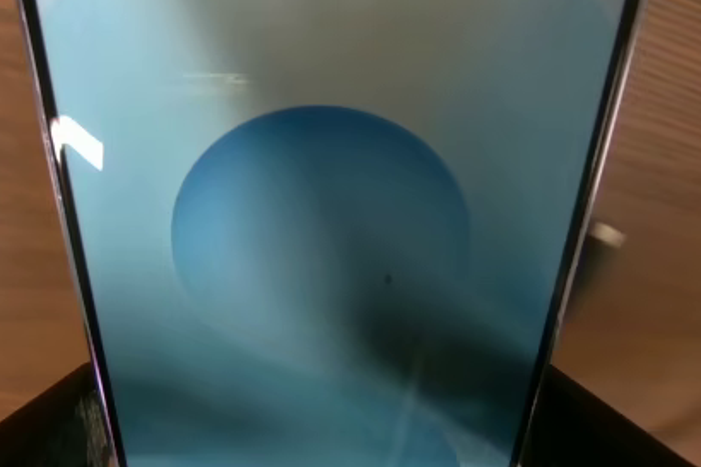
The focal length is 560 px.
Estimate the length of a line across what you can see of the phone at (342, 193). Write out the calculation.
Physical size ≈ 7.1 cm
Edges: (57, 193), (592, 193)
Apparent size = 592 − 57 = 535 px
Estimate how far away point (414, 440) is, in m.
0.090
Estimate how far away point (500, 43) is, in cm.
6.6
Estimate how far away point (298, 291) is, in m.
0.079
